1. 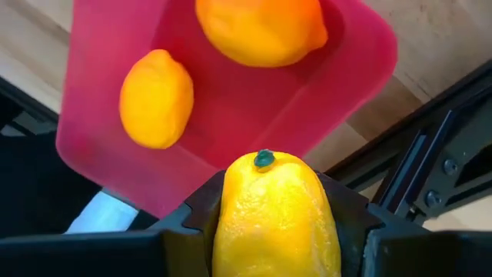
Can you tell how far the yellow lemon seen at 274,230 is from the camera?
6.7 cm
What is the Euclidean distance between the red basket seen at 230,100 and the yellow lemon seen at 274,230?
13.8 cm
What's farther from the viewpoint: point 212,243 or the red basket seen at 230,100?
The red basket seen at 230,100
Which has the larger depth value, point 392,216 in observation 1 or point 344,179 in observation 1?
Point 344,179 in observation 1
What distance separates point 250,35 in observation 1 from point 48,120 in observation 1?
25.4 cm
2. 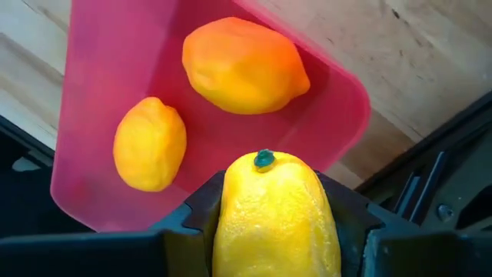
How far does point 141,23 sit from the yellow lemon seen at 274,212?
15.8 cm
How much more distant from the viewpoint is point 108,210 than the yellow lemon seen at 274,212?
20.9 cm
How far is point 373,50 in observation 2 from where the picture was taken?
14.0 cm
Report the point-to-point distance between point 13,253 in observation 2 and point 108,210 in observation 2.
28.4 cm
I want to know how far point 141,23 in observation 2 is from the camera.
16.5 cm
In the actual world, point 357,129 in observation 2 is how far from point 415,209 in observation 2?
5.7 cm
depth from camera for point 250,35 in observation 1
11.6 cm
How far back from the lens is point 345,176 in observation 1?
19.6 cm
